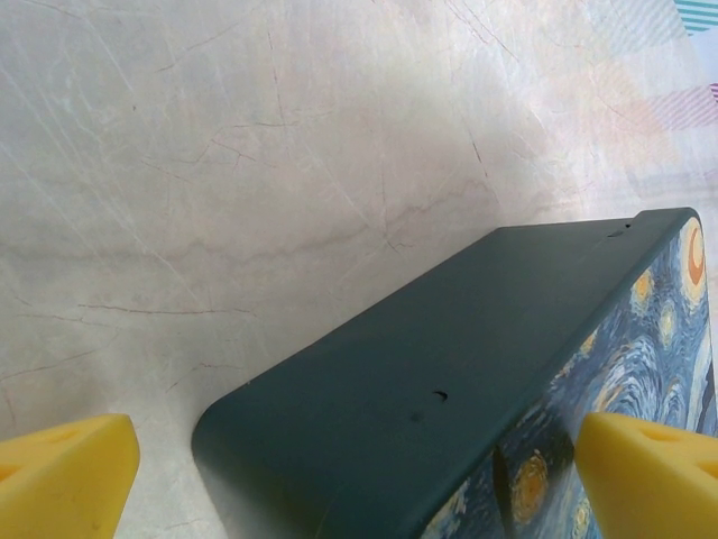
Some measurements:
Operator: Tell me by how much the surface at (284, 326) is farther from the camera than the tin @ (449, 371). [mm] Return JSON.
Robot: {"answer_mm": 36}
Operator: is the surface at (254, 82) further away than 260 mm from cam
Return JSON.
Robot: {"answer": false}
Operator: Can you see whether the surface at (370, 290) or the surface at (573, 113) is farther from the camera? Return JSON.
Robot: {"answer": "surface at (573, 113)"}
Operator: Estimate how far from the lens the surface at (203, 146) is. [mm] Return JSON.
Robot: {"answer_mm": 118}
